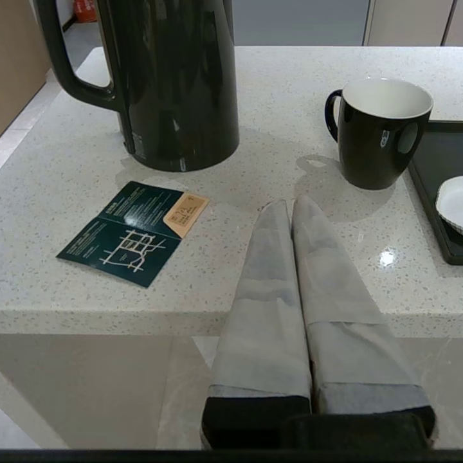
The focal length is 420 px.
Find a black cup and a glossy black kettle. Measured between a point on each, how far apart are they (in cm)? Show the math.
Black cup: pixel (386, 105), depth ≈ 45.6 cm
Glossy black kettle: pixel (169, 92), depth ≈ 43.1 cm
Offset across the image ≈ 23.4 cm
Depth offset = 45.6 - 43.1 = 2.5 cm
Total distance = √(offset across the image² + depth offset²) = √(23.4² + 2.5²) = 23.5 cm
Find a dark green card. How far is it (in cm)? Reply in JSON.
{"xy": [126, 243], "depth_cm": 40.2}
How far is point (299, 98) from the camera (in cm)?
62.7
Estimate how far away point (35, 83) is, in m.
2.520
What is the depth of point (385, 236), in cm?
41.6
